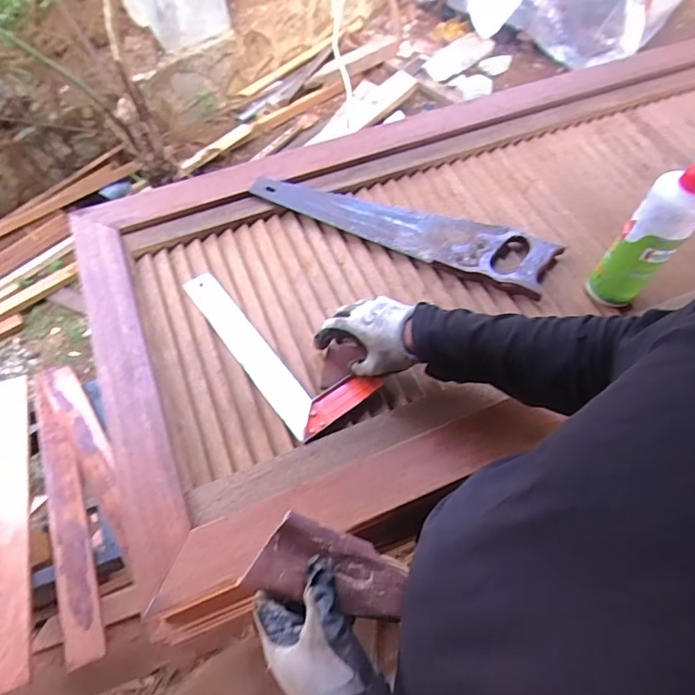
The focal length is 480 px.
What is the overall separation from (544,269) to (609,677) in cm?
55.0

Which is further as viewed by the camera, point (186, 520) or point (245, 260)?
point (245, 260)

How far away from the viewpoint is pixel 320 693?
1.111 feet

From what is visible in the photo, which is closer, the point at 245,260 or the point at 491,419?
the point at 491,419

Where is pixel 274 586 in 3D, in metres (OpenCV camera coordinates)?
(-0.061, 0.199, 0.399)

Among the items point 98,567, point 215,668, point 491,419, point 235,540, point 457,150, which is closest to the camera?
point 235,540

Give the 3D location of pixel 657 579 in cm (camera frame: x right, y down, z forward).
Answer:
(15.0, 11.2, 23.2)

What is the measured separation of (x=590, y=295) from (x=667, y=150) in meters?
0.369

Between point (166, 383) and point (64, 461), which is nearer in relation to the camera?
point (166, 383)

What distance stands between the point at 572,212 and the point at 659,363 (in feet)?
1.868

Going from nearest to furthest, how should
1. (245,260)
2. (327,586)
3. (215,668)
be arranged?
1. (327,586)
2. (245,260)
3. (215,668)

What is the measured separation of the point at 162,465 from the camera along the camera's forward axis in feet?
1.800

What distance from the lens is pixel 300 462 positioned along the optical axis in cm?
55.9

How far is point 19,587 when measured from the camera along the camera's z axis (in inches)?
34.48

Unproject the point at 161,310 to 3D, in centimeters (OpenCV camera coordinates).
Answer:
(-26.3, -5.2, 67.7)

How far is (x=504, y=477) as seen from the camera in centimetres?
35.3

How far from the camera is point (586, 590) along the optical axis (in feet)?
0.791

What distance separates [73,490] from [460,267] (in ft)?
2.788

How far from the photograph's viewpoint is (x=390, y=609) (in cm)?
41.4

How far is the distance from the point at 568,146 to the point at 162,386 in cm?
77.1

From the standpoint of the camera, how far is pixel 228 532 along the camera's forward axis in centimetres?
50.8

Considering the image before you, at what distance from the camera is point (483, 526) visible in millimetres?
325

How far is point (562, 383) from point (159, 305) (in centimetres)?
53.0
